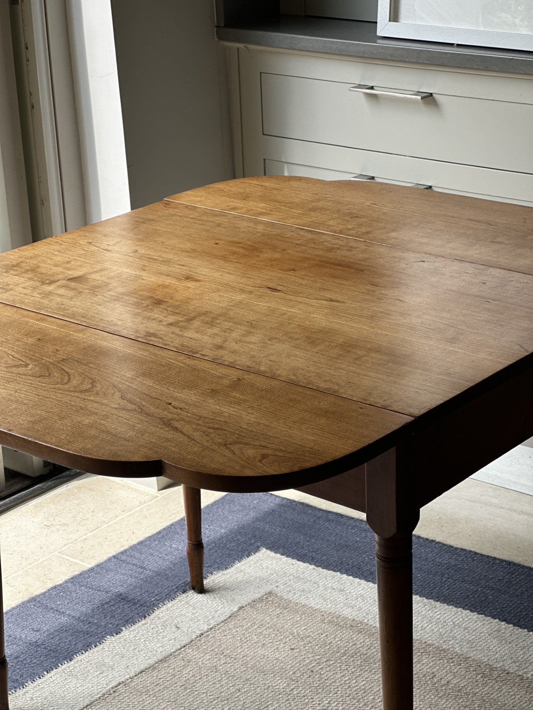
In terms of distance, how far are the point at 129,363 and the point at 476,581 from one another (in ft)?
4.11

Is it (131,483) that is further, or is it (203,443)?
(131,483)

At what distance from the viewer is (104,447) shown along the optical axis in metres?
1.02

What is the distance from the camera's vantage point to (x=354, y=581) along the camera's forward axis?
2160 mm

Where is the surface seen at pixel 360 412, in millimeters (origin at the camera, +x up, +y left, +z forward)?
(-64, -105, 1068)

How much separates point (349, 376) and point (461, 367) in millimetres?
140

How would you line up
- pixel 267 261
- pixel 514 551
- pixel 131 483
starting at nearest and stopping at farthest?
pixel 267 261 < pixel 514 551 < pixel 131 483

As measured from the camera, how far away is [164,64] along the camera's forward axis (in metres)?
2.53

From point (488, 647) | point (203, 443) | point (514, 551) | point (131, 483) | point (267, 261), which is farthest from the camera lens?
point (131, 483)

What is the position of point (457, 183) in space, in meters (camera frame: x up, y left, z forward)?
(0.44, -0.49, 2.45)

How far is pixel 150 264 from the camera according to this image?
1.56m

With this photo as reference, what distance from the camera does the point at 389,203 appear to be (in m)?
1.86

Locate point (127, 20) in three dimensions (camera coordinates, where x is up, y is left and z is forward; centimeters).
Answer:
(83, 35, 238)

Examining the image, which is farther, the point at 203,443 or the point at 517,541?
the point at 517,541

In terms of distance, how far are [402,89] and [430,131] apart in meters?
0.13

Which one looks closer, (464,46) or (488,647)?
(488,647)

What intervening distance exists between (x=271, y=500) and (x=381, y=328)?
4.37ft

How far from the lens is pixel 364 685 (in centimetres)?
182

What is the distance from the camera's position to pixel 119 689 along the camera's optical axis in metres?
1.85

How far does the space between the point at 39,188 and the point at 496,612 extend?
1.56 m

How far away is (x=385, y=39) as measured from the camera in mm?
2562

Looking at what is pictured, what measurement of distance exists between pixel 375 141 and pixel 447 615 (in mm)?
1245

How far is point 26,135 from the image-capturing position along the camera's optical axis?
8.24 ft
